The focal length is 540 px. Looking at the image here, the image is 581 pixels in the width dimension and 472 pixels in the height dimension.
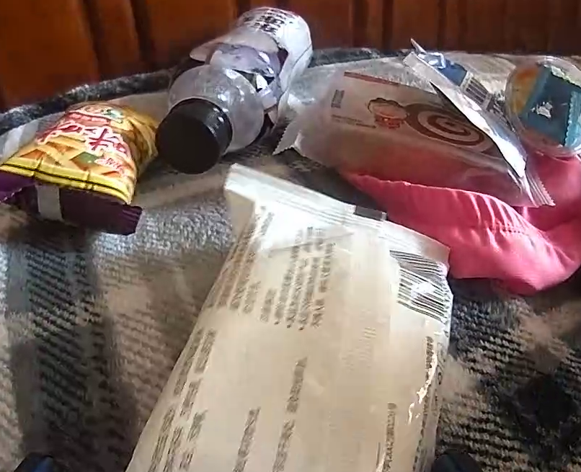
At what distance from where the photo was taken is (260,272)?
0.440 ft

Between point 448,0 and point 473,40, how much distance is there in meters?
0.06

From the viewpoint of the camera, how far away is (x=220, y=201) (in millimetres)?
210

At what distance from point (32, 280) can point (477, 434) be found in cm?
16.6

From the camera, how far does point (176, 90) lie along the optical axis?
0.711ft

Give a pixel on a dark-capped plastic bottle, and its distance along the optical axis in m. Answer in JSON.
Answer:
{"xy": [233, 88], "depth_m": 0.214}

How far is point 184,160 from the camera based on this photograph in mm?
204

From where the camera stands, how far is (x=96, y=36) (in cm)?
29.3

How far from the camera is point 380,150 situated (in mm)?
201

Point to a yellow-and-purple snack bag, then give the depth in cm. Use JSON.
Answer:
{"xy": [74, 161], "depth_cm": 17.4}

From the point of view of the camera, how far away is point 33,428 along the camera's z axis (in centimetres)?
11.7

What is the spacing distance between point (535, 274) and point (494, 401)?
5.9cm

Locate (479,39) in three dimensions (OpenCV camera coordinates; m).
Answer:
(0.194, -0.207, 0.436)

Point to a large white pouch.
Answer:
(298, 406)

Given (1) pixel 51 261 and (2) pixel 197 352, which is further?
(1) pixel 51 261

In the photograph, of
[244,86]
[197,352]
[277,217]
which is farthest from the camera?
[244,86]

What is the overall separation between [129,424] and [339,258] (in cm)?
8.1

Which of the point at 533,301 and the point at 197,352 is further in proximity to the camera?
the point at 533,301

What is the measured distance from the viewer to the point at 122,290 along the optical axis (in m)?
0.16

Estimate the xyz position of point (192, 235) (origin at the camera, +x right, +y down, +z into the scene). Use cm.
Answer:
(-3.9, -0.1, 18.8)
